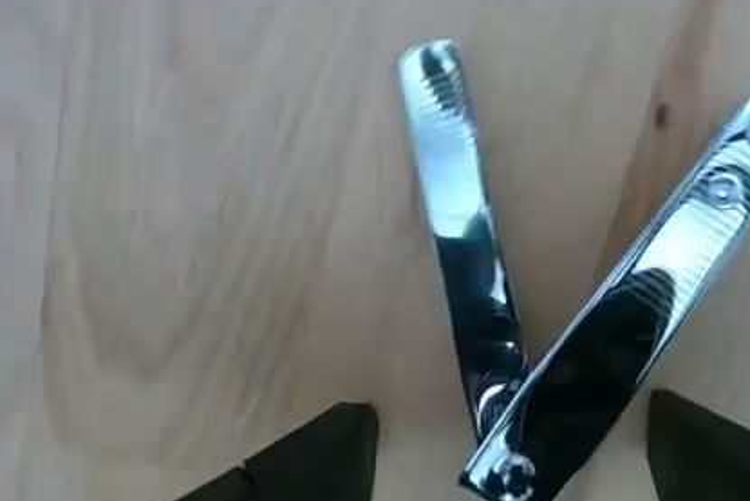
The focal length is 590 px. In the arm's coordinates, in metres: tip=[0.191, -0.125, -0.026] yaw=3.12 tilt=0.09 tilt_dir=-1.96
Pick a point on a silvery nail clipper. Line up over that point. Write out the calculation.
Silvery nail clipper: pixel (593, 322)
Where the gripper would land: (507, 411)
Error right in the image ≈ 0.012 m
Error up in the image ≈ 0.020 m
Image right, in the arm's axes = (cos(yaw), sin(yaw)) = (cos(3.12), sin(3.12)) = (-1.000, 0.022)
Image up, in the arm's axes = (-sin(yaw), cos(yaw)) = (-0.022, -1.000)
Move = error right · image right + error up · image up = 0.012 · (-1.000, 0.022) + 0.020 · (-0.022, -1.000) = (-0.012, -0.020) m
Target = tip + move = (0.191, -0.125) + (-0.012, -0.020) = (0.179, -0.145) m
Length of the move = √((-0.012)² + (-0.020)²) = 0.023 m
Lined up to begin with (within 0.02 m)? 0.023 ≥ 0.02, so no
